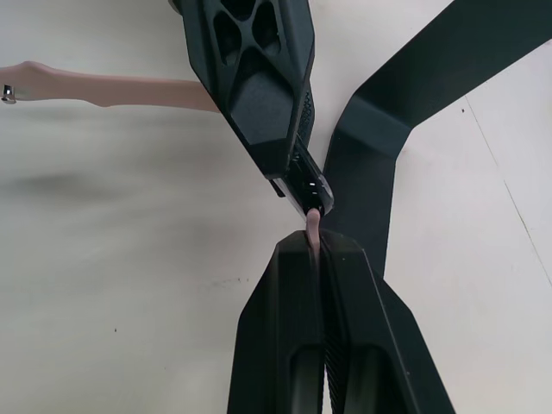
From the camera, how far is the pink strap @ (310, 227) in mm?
Estimated at 86 mm.

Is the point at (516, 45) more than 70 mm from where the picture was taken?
yes

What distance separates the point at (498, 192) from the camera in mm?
Maybe 288 mm.

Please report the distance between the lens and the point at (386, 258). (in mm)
Estimated at 214 mm.

